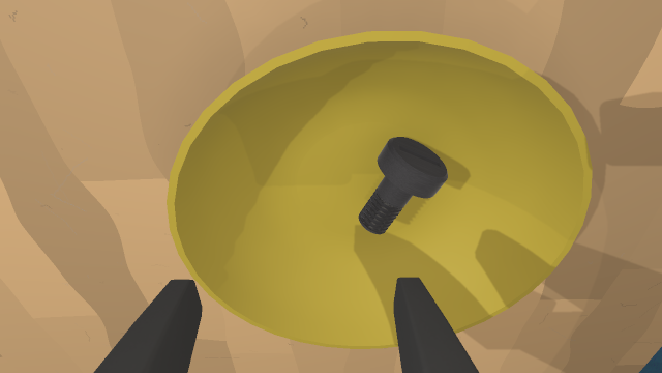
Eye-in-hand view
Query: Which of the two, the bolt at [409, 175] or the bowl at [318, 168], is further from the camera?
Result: the bowl
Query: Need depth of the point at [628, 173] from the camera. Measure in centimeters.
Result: ~19.8 centimeters
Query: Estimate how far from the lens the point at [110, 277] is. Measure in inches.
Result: ~9.6 inches
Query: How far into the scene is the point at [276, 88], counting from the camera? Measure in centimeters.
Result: ~14.2 centimeters
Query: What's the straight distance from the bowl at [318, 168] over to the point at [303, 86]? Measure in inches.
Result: ~2.0 inches
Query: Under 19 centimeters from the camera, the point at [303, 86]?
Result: yes
